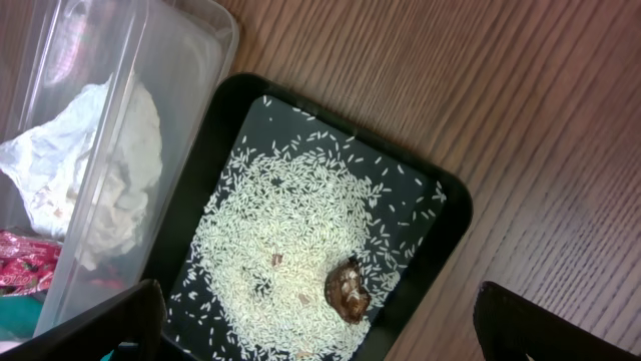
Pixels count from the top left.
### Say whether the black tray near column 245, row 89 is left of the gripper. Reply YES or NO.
YES.

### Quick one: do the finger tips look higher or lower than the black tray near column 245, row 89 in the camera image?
Lower.

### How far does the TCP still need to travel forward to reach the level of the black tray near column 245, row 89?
17.5 cm.

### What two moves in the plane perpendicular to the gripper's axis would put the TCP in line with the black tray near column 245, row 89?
Left 5.5 cm, then up 3.1 cm.

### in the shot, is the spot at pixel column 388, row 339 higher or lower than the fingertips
Lower.

